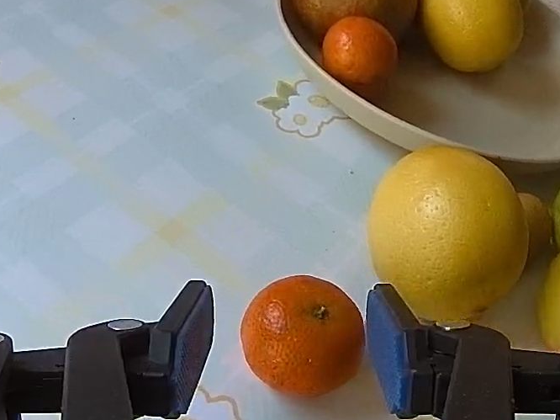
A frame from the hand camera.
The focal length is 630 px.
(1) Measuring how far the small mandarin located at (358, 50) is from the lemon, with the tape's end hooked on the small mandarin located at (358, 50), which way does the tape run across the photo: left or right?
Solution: Right.
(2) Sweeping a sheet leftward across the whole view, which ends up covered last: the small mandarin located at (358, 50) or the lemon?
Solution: The small mandarin.
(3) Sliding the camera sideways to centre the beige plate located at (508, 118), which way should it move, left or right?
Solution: Right.
